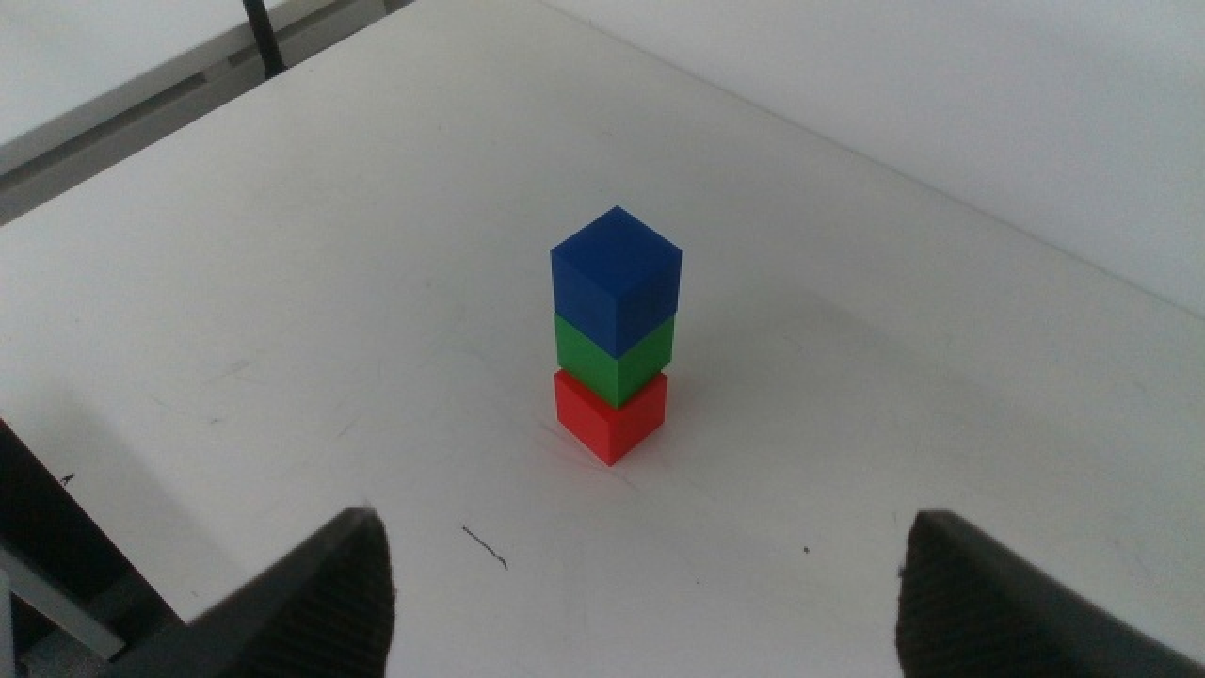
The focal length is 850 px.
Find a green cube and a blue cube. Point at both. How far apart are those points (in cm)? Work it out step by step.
Green cube: at (612, 377), depth ~ 47.7 cm
Blue cube: at (616, 264), depth ~ 43.5 cm
Offset in the image plane ~ 6.0 cm
Depth offset = 47.7 - 43.5 = 4.2 cm
Straight-line distance = sqrt(offset in the image plane**2 + depth offset**2) = sqrt(6.0**2 + 4.2**2) = 7.3 cm
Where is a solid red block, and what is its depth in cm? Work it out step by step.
Pixel: (609, 430)
Opposite edges: (559, 418), (660, 420)
Span in pixels = sqrt((660 - 559)**2 + (420 - 418)**2) = 101 px
Real span ~ 6.5 cm
Depth = focal length * real span / span in pixels = 850 * 6.5 / 101 = 54.7 cm
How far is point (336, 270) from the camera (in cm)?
63.4
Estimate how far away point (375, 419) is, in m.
0.553
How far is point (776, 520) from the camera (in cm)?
51.3
